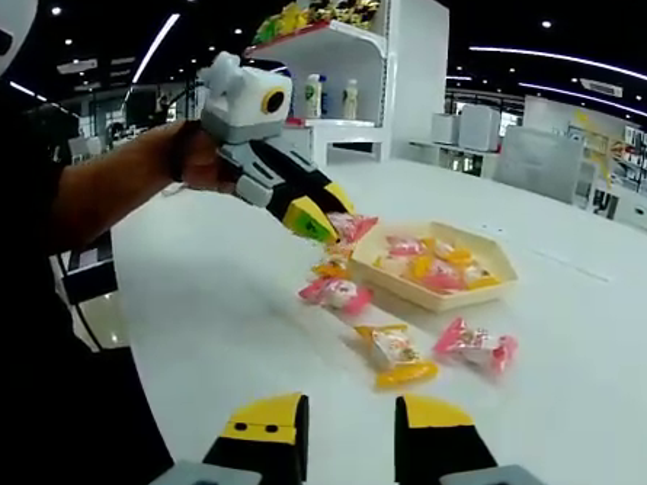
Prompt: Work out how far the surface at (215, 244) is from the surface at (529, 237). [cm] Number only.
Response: 57.1

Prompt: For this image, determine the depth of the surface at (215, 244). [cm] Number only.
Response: 44.4

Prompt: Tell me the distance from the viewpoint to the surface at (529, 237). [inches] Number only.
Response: 19.9

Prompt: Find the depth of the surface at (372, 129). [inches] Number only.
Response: 45.1

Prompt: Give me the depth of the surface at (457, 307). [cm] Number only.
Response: 29.9

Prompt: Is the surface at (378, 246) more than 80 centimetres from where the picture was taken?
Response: no

